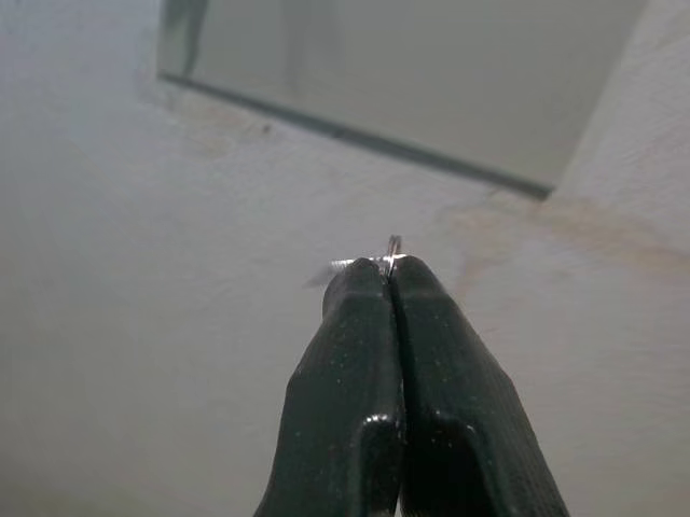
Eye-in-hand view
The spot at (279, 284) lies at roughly 368 mm from the camera.
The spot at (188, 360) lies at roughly 434 mm from the camera.
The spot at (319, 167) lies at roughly 317 mm from the camera.
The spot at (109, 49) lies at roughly 326 mm from the camera.
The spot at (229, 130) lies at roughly 325 mm from the camera.
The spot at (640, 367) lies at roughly 312 mm from the camera.
